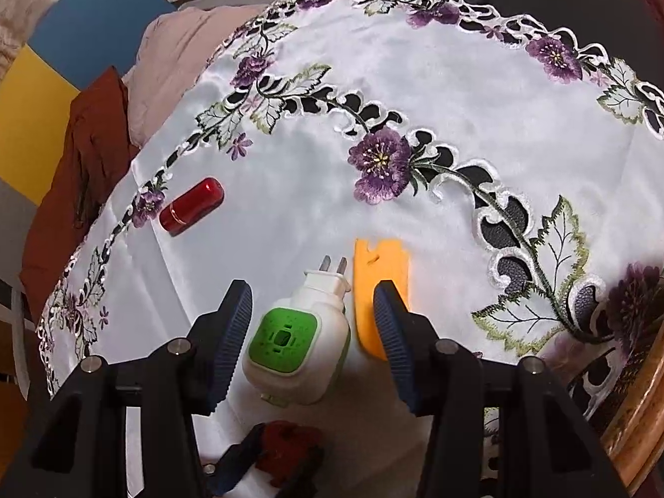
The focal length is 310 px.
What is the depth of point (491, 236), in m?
0.155
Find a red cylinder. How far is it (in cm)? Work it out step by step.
Pixel: (192, 206)
Endpoints: (183, 193), (201, 219)
Size in pixels = √((201 - 183)² + (219 - 193)²) = 32 px
True size ≈ 3.0 cm
Distance = focal length × true size / size in pixels = 310 × 3.0 / 32 = 29.1 cm
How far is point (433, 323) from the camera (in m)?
0.151
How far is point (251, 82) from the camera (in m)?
0.340
